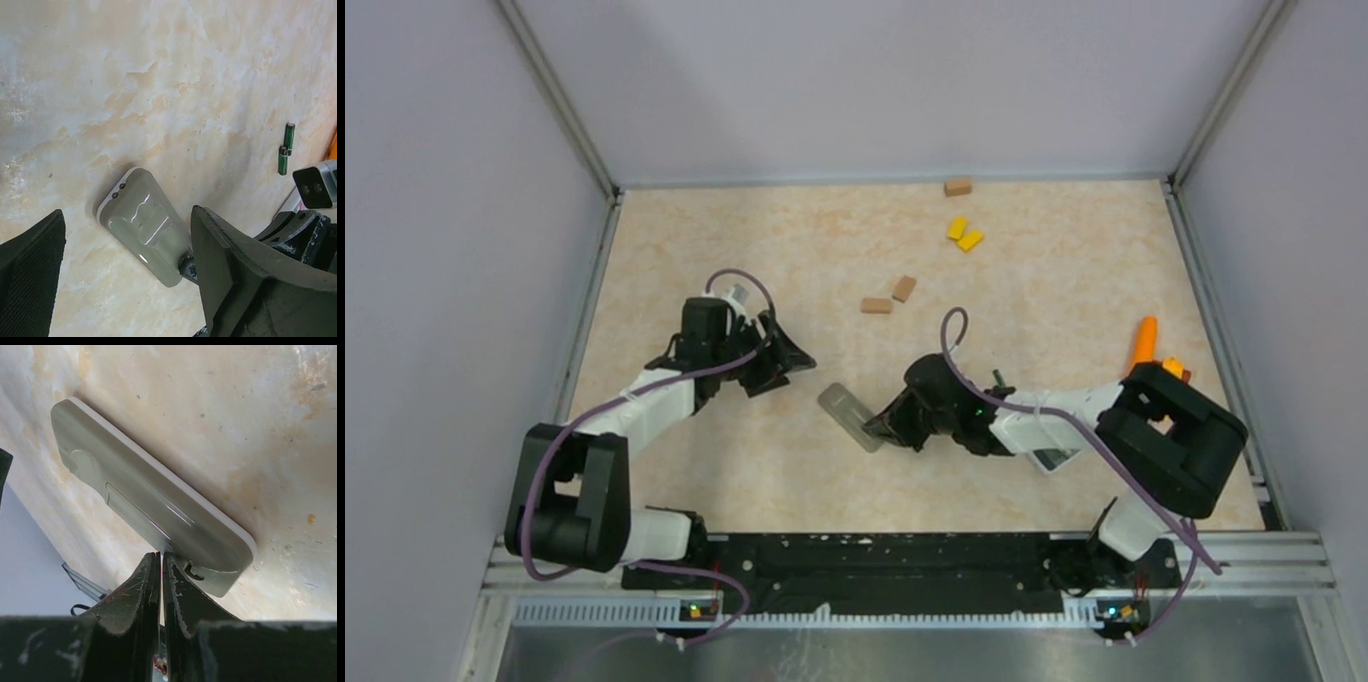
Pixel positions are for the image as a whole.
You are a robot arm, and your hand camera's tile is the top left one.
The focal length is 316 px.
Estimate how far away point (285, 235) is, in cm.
26.4
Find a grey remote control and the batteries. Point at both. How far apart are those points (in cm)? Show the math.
Grey remote control: pixel (142, 226), depth ≈ 22.4 cm
Batteries: pixel (289, 137), depth ≈ 40.0 cm
Difference in the image plane ≈ 21.1 cm
Depth difference = 40.0 - 22.4 = 17.6 cm
Distance = √(difference in the image plane² + depth difference²) = √(21.1² + 17.6²) = 27.5 cm
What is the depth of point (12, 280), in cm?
7.8
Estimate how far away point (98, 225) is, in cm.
22.2
